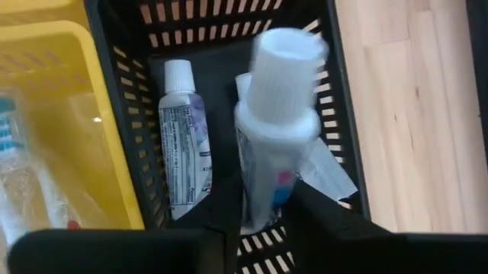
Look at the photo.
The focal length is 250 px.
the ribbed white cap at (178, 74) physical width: 1.5 cm
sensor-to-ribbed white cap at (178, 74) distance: 13.9 cm
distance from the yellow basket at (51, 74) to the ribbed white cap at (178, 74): 6.0 cm
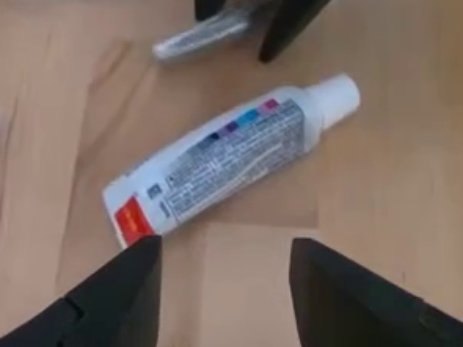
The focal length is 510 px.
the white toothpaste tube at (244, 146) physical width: 2.7 cm
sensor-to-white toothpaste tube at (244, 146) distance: 17.5 cm
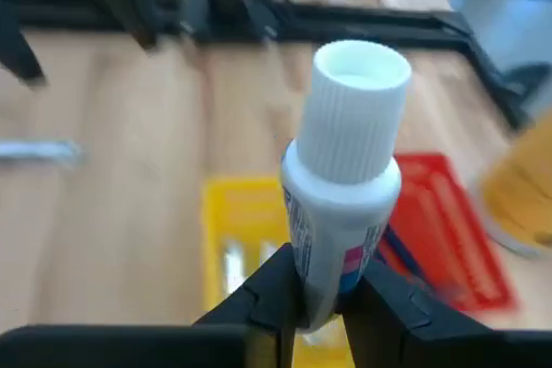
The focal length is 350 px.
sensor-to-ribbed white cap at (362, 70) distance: 5.4 cm
